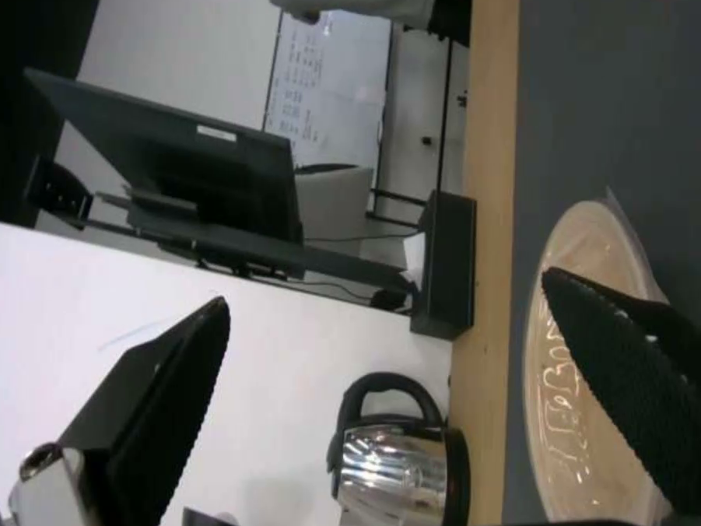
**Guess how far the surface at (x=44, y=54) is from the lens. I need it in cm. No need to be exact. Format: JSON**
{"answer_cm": 267}

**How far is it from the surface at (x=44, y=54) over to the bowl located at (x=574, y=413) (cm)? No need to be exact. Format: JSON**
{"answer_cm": 357}

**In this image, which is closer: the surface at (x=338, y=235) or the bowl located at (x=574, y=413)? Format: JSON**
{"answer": "bowl located at (x=574, y=413)"}

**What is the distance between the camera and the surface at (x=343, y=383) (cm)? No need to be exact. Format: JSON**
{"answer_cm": 77}

